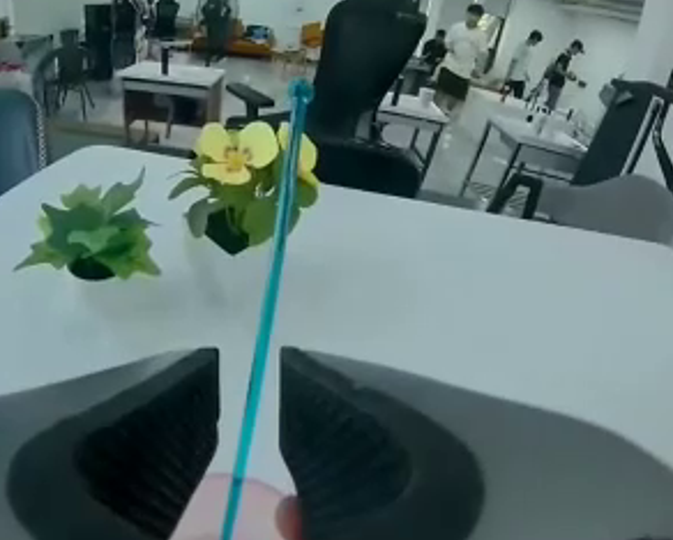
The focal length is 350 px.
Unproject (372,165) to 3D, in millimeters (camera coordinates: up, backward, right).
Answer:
(166, -551, 62)

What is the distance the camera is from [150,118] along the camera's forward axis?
1.868m

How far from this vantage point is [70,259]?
205mm

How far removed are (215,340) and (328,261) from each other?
0.480 feet

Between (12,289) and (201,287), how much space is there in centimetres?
17.7

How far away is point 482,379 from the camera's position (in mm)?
316

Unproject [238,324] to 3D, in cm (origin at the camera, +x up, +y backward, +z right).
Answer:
(-4.8, -29.5, -8.2)

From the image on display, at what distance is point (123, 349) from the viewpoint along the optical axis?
0.242 meters

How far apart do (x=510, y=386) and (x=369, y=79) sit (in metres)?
1.059

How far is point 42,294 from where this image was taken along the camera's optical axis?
0.792 ft

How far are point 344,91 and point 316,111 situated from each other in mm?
115

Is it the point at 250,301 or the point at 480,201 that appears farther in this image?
the point at 480,201

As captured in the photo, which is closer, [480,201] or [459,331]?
[459,331]

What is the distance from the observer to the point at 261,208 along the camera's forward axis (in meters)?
0.234

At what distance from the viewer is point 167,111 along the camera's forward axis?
6.084 ft

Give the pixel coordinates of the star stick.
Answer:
[268, 291]

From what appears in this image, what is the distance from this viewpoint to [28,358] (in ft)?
0.666

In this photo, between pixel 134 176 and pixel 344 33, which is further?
pixel 344 33
